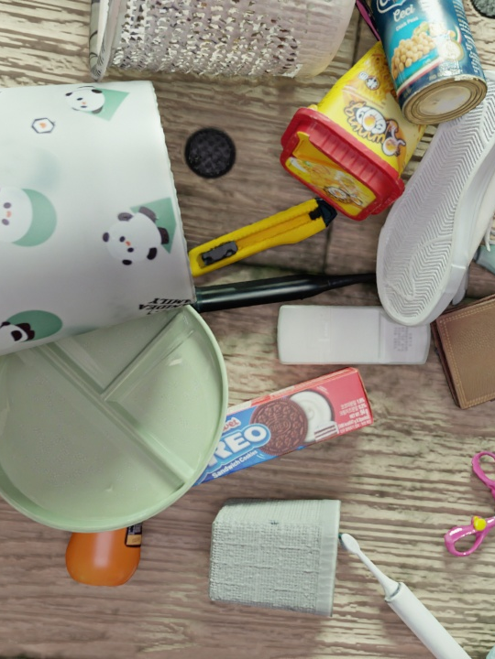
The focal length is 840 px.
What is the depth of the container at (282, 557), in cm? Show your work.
Edge pixels: (210, 557), (336, 557)
Real size ≈ 11.8 cm
Apparent size = 336 − 210 = 126 px
Distance from the camera = focal length × real size / apparent size = 840 × 11.8 / 126 = 78.7 cm
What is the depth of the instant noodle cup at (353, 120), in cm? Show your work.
Edge pixels: (281, 164), (390, 72)
Real size ≈ 13.0 cm
Apparent size = √((390 − 281)² + (164 − 72)²) = 143 px
Distance from the camera = focal length × real size / apparent size = 840 × 13.0 / 143 = 76.4 cm
